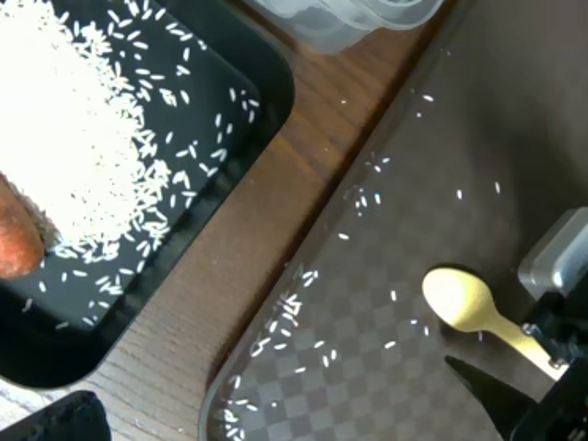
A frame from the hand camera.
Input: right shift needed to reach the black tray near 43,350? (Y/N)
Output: N
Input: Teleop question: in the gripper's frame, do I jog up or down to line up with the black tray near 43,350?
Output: down
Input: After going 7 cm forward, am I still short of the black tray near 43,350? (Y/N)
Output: Y
